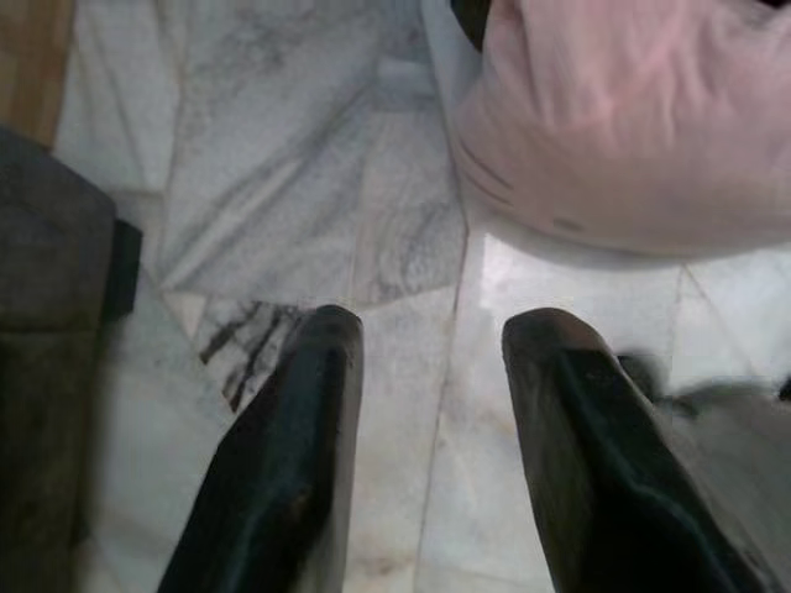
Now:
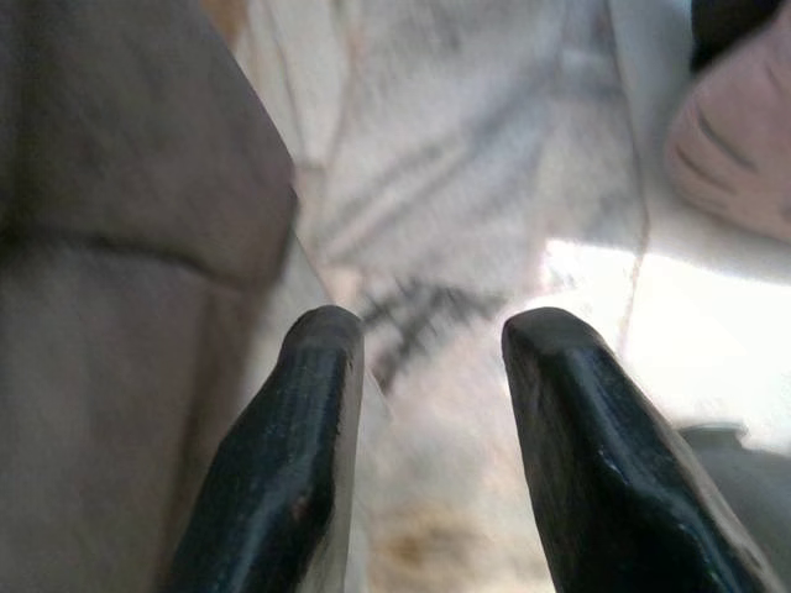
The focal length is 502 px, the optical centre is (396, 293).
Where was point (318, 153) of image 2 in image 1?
[155, 179]
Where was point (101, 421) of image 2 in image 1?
out of view
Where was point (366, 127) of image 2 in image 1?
[199, 150]
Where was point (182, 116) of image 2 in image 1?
out of view
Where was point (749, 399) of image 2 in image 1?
hidden
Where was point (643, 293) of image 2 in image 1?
[465, 299]
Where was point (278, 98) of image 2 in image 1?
[113, 124]
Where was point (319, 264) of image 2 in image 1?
[164, 290]
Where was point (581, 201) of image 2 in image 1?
[403, 212]
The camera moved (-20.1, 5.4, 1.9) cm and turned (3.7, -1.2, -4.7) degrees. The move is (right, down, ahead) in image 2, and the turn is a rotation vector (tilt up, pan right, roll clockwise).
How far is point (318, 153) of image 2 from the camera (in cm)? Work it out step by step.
Same point in image 1: (155, 179)
Lens distortion: small
Without the rotation = (155, 179) rotated by (-3.7, 1.2, 4.7) degrees = (180, 195)
Shift in x = 180 - 318 = -138 px
Pixels from centre = 180 - 396 = -216 px
Depth = (focal length * move right - pixels from centre * move ahead) / shift = (502 * (-20.1) - (-216) * 1.9) / (-138) = (-10090.2 - (-410.4)) / (-138) = -9679.8 / (-138) = 70.1 cm
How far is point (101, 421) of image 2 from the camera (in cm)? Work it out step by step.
Same point in image 1: out of view, so can't triangulate
Depth by eye ~ 33.4 cm
